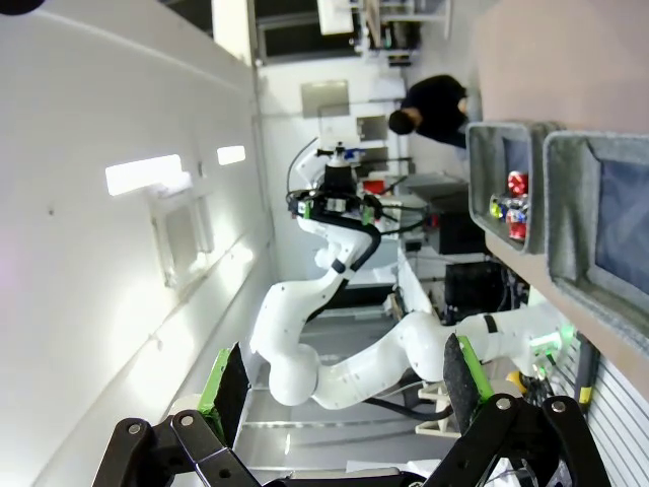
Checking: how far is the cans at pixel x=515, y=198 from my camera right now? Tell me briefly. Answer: Estimated at 61 centimeters.
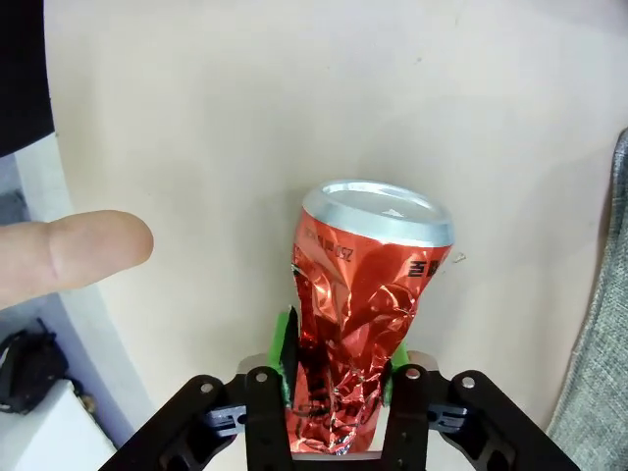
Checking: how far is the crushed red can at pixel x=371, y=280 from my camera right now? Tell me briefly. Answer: Estimated at 10 centimeters.
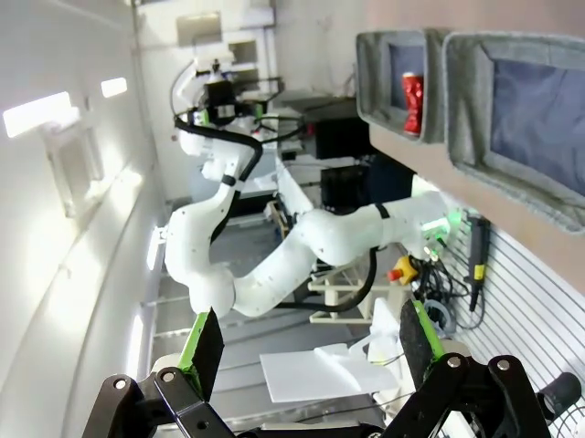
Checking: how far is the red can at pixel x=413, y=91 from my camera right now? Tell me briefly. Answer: Estimated at 60 centimeters.
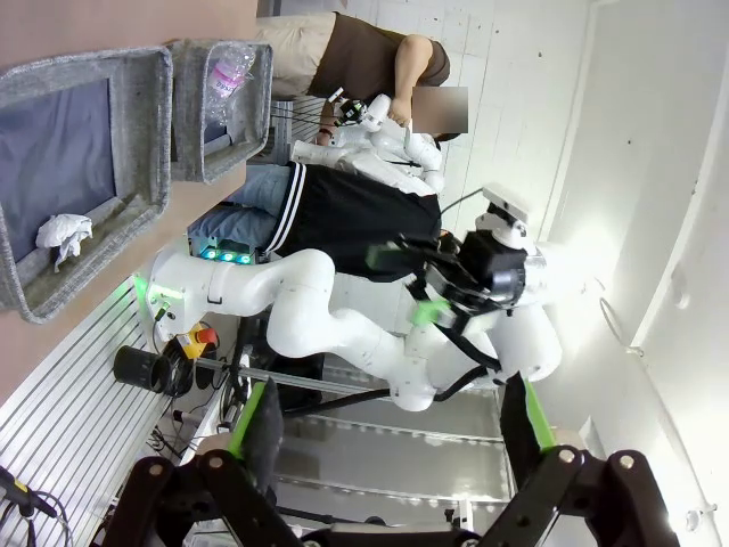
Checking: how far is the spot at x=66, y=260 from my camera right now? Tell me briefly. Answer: Estimated at 37 centimeters.
